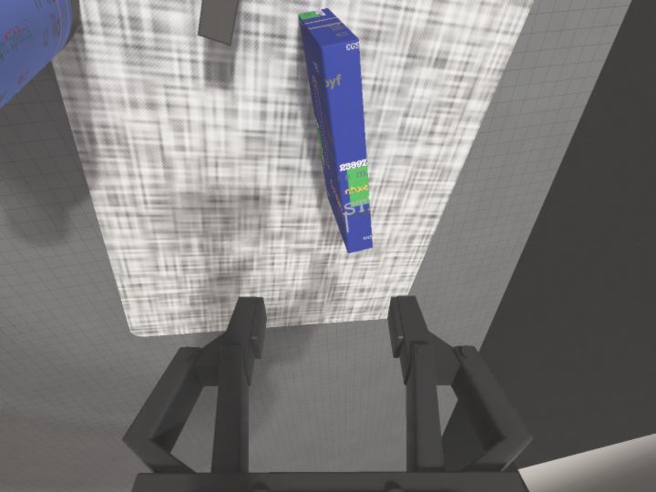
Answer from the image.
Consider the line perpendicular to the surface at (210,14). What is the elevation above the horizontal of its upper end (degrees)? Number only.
90
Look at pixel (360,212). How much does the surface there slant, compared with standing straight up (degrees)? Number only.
90
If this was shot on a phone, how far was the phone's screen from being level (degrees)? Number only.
44
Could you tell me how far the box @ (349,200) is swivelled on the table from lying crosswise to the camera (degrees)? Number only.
82
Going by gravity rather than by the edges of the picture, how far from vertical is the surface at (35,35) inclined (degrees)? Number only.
0
